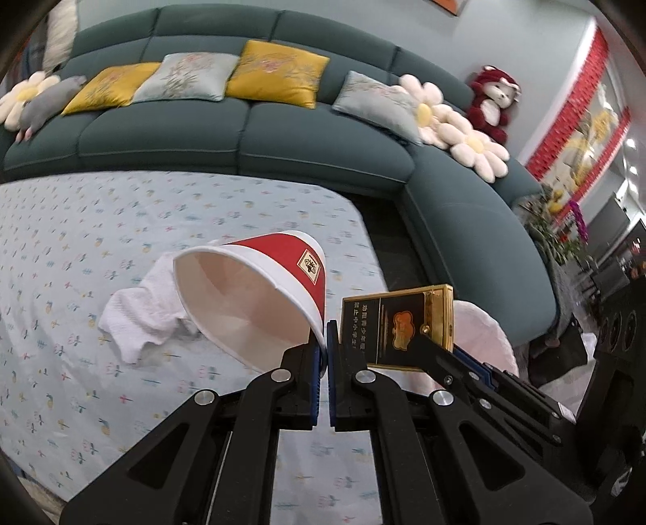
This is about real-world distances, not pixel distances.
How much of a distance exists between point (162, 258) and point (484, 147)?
1.69 m

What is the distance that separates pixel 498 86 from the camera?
3.657ft

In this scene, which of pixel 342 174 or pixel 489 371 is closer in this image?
pixel 489 371

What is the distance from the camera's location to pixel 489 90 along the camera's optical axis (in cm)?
115.2

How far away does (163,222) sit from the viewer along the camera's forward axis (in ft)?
1.09

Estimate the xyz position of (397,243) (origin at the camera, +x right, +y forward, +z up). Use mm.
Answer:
(367, 1196, 94)

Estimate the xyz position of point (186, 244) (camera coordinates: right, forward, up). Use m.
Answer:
(-0.200, 0.323, 0.026)

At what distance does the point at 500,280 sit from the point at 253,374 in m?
0.70

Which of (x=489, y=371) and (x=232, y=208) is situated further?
(x=232, y=208)

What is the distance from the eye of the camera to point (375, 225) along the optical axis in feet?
4.01

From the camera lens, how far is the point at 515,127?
1.22 metres

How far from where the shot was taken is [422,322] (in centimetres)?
14.6

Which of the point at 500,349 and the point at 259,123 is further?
the point at 259,123

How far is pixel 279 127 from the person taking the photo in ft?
2.55

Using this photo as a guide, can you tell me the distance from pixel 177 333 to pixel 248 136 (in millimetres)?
716

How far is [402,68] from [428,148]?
23.11 inches

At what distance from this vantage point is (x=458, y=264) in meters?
0.68
